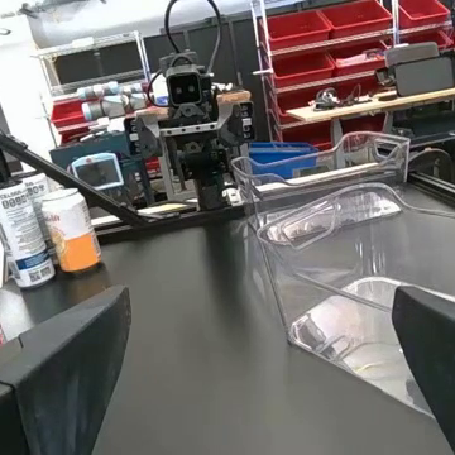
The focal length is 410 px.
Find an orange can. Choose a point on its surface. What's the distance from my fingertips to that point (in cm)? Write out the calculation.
Where the fingertips would meet: at (265, 300), depth: about 10.9 cm
Orange can: at (66, 214), depth: about 59.0 cm
Forward = object depth - fingertip depth = 59.0 - 10.9 = 48.1 cm
Right of the fingertips: about -23.9 cm
Down from the fingertips: about -4.2 cm
Distance = sqrt(forward^2 + right^2 + down^2) = sqrt(48.1^2 + (-23.9)^2 + (-4.2)^2) = 53.9 cm
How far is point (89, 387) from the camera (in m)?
0.082
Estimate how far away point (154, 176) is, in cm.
267.1
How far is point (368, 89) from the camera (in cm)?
258.7
